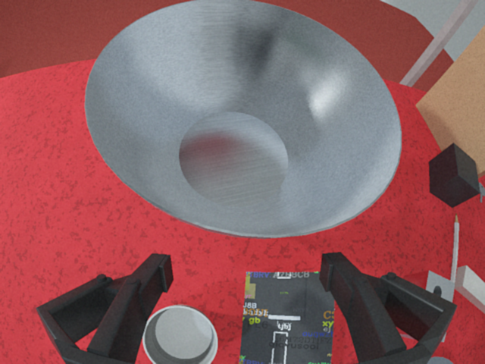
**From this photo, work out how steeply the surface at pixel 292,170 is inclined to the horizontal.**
56°

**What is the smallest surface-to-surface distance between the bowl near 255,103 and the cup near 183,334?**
6 cm

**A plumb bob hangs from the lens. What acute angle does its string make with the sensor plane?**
63°

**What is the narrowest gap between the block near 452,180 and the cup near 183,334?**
30 cm

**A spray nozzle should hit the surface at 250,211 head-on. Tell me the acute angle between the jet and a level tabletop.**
33°

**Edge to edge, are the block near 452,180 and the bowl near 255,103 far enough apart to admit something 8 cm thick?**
yes

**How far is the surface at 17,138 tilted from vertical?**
90°

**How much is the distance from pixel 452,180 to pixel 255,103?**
25 cm

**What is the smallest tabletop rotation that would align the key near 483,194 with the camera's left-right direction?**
49°

